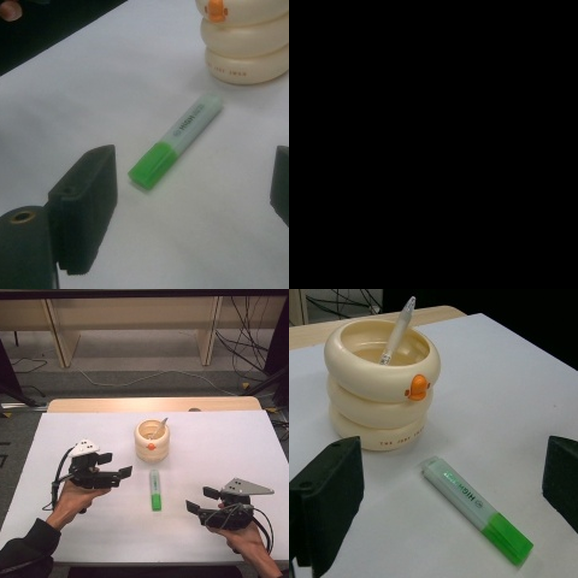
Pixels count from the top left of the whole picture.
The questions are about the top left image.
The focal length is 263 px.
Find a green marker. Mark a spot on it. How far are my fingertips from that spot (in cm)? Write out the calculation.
Where the fingertips would meet: at (191, 159), depth ≈ 11.2 cm
Green marker: at (175, 140), depth ≈ 23.0 cm
Ahead = object depth − fingertip depth = 23.0 − 11.2 = 11.8 cm
Right of the fingertips ≈ -0.5 cm
Down from the fingertips ≈ -1.0 cm
Distance = √(ahead² + right² + down²) = √(11.8² + (-0.5)² + (-1.0)²) = 11.9 cm
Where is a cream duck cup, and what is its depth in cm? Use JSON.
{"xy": [250, 41], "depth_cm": 24.1}
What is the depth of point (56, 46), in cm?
49.1
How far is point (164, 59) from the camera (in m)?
0.363
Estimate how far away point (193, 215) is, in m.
0.193
